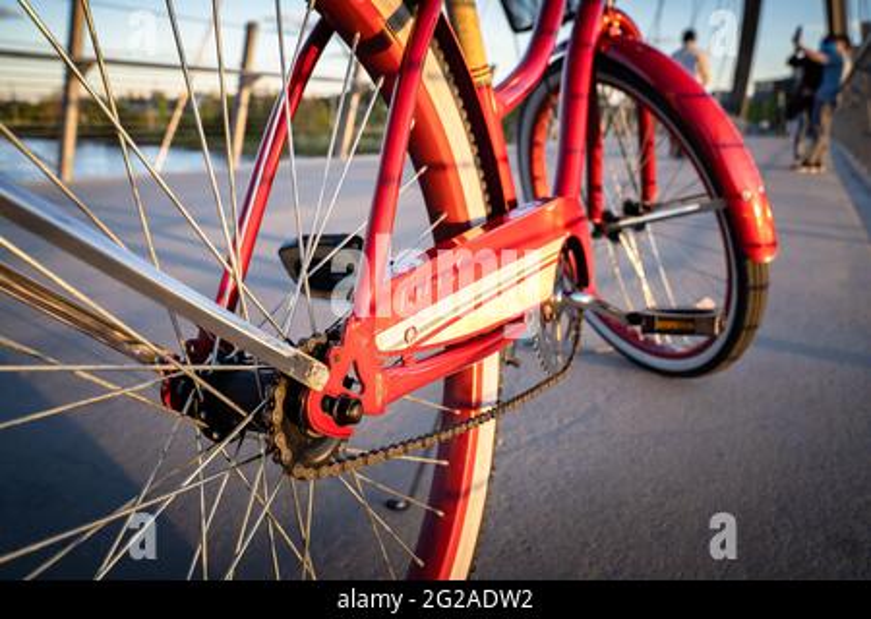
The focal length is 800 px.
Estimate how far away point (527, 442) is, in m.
1.283
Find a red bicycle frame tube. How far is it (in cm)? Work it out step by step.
Location: (271, 159)
Edges: (221, 302), (322, 20)
Size in the image = sqrt((322 - 221)^2 + (302 - 20)^2) = 300 px
Physical size: about 35.4 cm
Distance from the camera = focal length * physical size / size in the image = 800 * 35.4 / 300 = 94.4 cm
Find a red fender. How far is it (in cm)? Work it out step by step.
Location: (709, 142)
Edges: (630, 37), (777, 252)
Size in the image = sqrt((777 - 630)^2 + (252 - 37)^2) = 260 px
Physical size: about 40.6 cm
Distance from the camera = focal length * physical size / size in the image = 800 * 40.6 / 260 = 124.9 cm
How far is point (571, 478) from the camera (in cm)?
118.4
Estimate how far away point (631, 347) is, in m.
1.525
